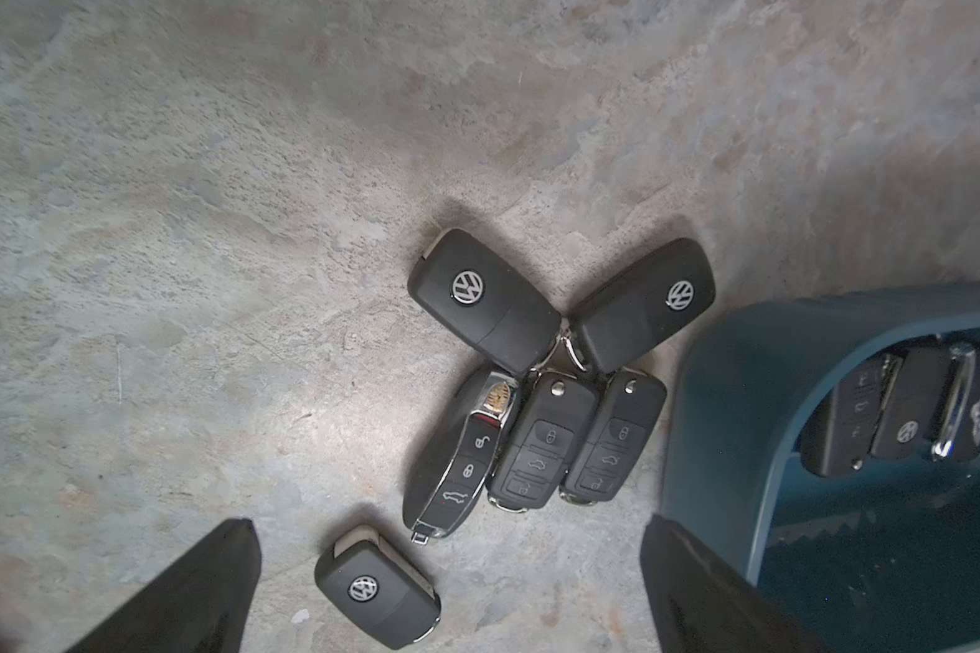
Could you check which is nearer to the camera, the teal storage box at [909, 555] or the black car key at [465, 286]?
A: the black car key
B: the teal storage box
A
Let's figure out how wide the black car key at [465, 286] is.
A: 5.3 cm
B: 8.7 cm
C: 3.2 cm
C
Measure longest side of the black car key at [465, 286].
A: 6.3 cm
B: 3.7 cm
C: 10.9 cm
A
